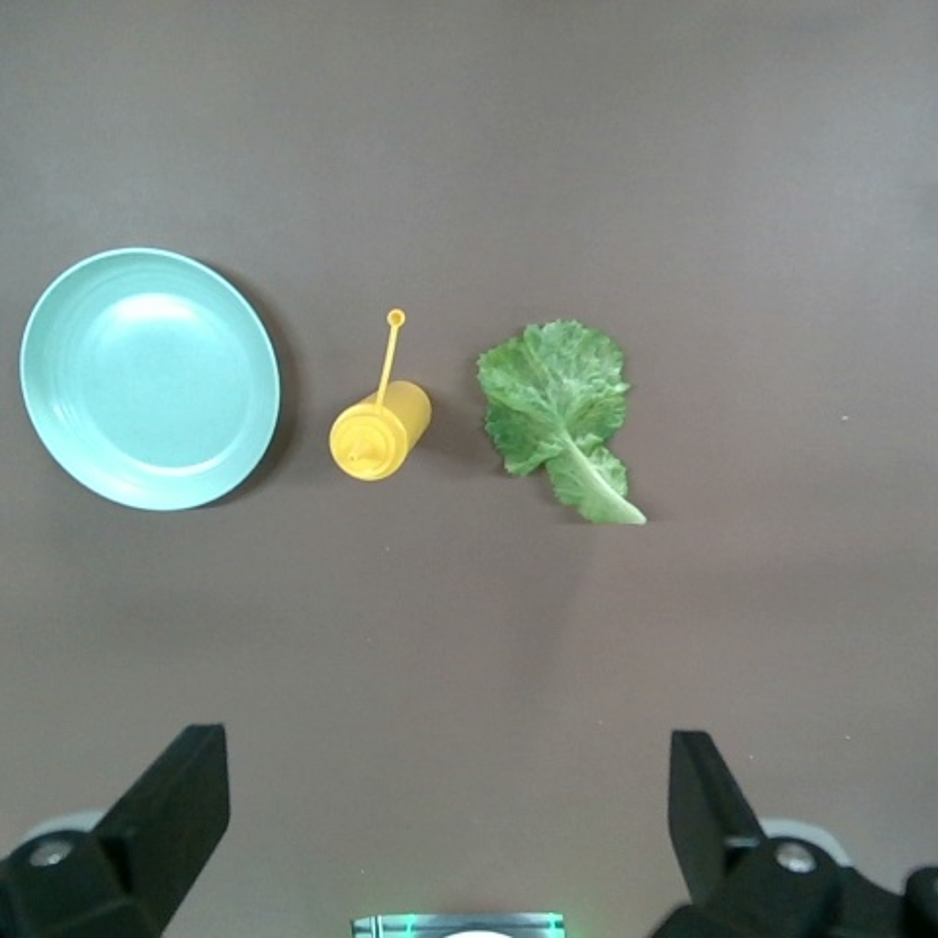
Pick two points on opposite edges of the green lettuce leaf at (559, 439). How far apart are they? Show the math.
Physical span ≈ 14.2 cm
Edges: (546, 324), (568, 506)
Span in the image = √((568 − 546)² + (506 − 324)²) = 183 px
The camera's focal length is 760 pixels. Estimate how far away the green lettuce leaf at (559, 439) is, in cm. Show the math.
Distance from the camera = focal length × physical span ÷ span in the image = 760 × 14.2 ÷ 183 = 59.0 cm
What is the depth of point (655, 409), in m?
0.60
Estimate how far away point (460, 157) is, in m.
0.56
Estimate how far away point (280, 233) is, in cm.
57.2
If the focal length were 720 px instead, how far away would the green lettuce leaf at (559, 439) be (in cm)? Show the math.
Distance from the camera = focal length × physical span ÷ span in the image = 720 × 14.2 ÷ 183 = 55.9 cm
